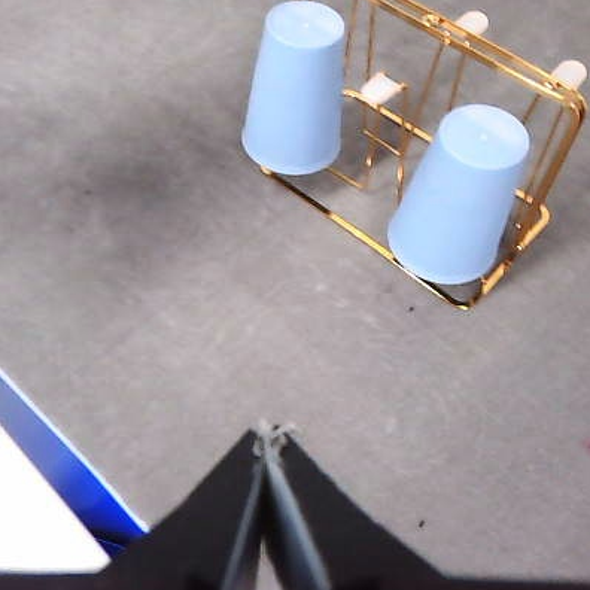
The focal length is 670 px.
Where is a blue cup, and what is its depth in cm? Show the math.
Pixel: (295, 105)
Edges: (284, 174), (317, 4)
Apparent span = √((317 − 284)² + (174 − 4)²) = 173 px
Actual span ≈ 12.2 cm
Depth = focal length × actual span ÷ apparent span = 670 × 12.2 ÷ 173 = 47.2 cm
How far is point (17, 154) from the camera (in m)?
0.610
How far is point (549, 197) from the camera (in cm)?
57.3
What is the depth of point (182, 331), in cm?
52.2
